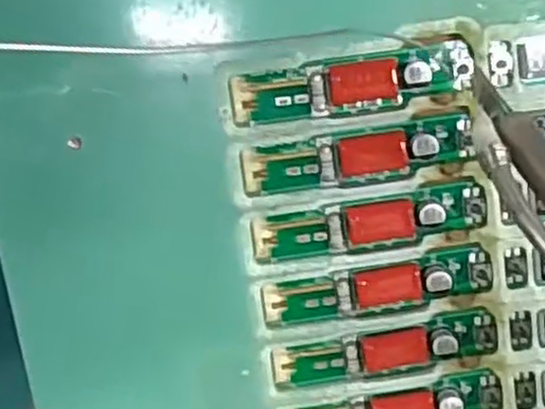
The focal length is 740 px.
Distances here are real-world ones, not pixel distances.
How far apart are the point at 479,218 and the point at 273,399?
0.068 meters

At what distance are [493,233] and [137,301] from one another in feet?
0.288

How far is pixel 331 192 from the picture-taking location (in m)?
0.175

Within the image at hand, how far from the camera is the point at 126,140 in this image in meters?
0.172

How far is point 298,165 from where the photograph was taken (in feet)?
0.580

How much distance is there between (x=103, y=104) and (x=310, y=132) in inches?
1.85

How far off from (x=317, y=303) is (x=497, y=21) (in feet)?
0.263

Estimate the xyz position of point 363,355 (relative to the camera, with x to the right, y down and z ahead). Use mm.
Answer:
(23, 38, 182)

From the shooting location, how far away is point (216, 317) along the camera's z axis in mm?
180

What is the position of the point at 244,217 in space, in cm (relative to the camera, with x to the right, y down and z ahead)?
(-0.7, 0.3, 17.6)

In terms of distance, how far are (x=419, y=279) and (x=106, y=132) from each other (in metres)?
0.081

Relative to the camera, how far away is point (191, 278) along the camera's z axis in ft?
0.589

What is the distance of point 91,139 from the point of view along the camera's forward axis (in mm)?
171

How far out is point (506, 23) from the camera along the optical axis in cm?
16.7

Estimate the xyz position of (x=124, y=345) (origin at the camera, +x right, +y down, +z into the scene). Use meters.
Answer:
(-0.036, 0.034, 0.182)

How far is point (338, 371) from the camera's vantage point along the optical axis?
18.6 cm

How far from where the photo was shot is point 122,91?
17.0cm

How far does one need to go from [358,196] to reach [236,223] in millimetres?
30
